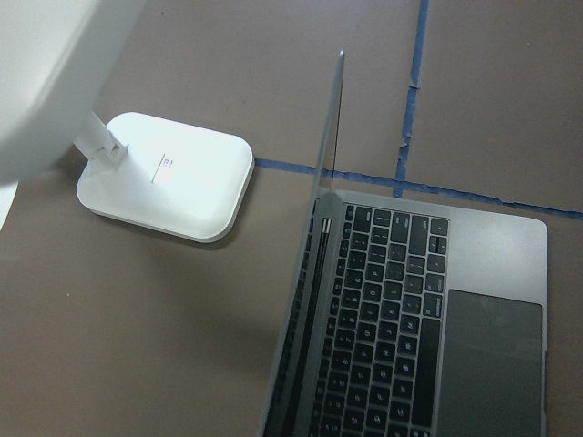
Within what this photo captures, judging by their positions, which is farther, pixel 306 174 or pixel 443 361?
pixel 306 174

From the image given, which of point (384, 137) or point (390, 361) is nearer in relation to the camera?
point (390, 361)

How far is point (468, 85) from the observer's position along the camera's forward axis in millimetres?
466

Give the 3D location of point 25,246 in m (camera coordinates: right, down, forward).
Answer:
(-0.263, 0.025, 0.417)

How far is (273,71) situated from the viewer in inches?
18.69

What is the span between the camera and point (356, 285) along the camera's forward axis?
39.1cm

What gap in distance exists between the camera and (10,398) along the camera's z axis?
14.71 inches

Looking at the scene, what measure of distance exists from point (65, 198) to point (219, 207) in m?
0.16

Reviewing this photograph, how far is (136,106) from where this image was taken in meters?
0.46

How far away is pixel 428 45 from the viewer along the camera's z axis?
48.2 centimetres

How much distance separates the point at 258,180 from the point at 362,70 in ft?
0.57

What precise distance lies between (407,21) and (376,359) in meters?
0.38

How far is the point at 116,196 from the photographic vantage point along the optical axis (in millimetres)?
421

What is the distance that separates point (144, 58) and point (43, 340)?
1.026ft

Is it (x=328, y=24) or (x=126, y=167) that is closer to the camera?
(x=126, y=167)

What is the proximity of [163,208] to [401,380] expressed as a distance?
27.1 centimetres

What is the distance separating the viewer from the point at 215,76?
0.47m

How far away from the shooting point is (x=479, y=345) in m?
0.38

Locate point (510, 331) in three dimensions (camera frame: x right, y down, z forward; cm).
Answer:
(19.8, 10.1, 38.4)

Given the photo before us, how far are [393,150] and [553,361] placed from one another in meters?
0.25

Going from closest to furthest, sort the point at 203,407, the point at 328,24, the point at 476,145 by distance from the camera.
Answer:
1. the point at 203,407
2. the point at 476,145
3. the point at 328,24

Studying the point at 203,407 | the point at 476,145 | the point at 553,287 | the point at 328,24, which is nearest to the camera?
the point at 203,407

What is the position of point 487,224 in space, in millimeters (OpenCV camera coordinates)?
(190, 3, 412)
